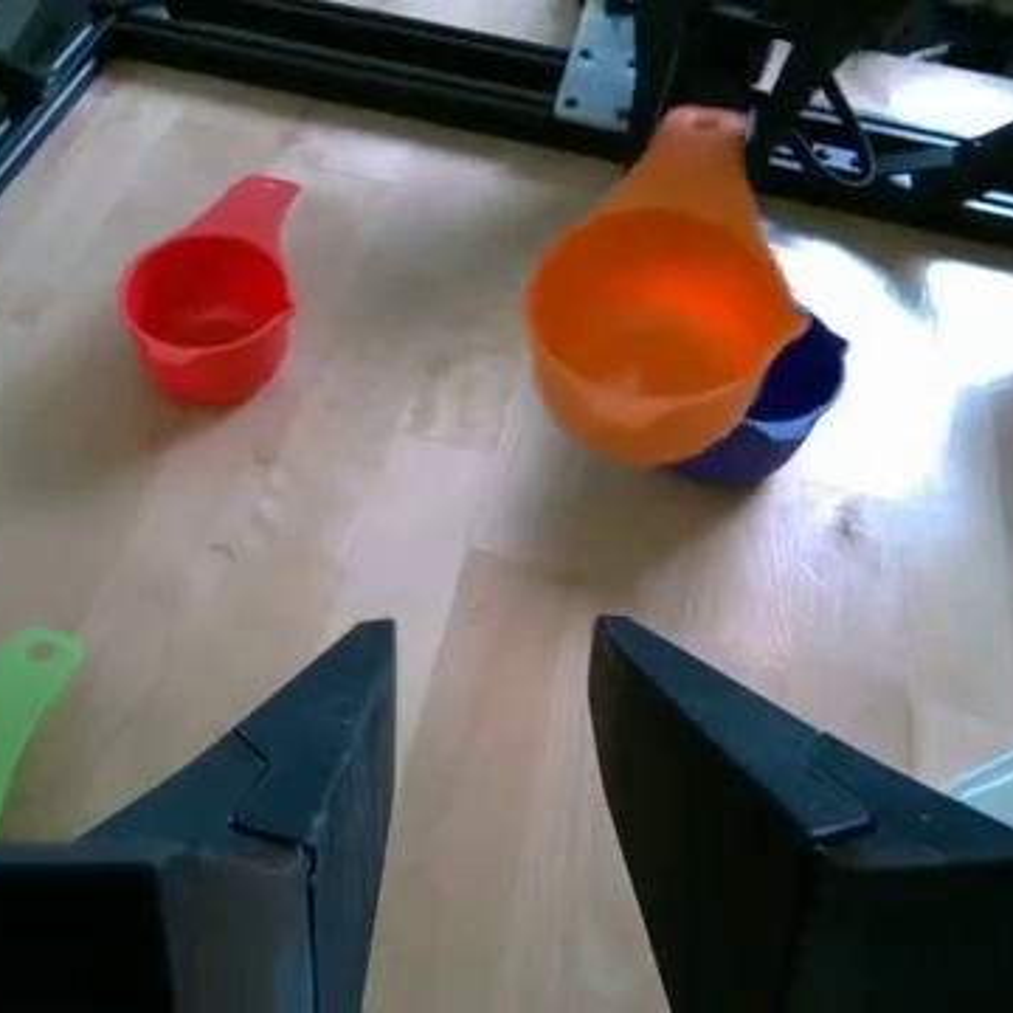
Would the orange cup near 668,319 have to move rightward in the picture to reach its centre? No.
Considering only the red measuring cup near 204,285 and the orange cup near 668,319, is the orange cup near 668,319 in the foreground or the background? The foreground.
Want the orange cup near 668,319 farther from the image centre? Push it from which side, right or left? Left.
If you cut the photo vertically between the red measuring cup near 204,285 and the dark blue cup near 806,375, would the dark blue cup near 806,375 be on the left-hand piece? No.
